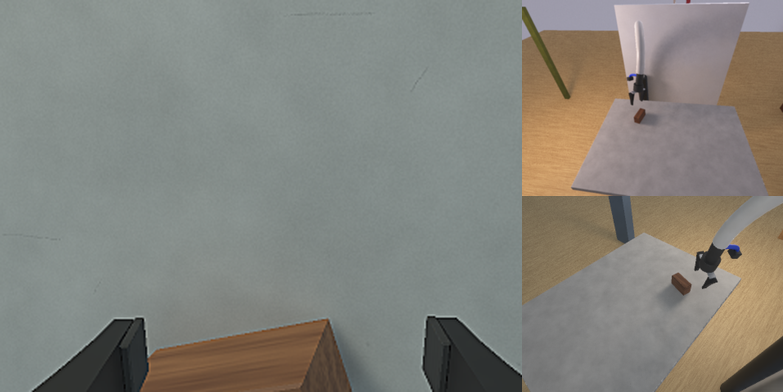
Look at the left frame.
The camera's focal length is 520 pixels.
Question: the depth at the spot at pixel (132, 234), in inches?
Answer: 9.2 in

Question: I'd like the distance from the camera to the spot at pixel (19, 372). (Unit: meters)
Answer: 0.275 m

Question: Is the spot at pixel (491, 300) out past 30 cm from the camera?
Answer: nope

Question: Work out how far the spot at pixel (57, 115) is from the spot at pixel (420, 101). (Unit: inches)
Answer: 5.9 in

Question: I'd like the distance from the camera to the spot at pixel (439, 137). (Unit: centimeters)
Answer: 18.3 cm

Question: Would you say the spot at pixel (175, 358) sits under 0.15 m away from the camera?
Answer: nope

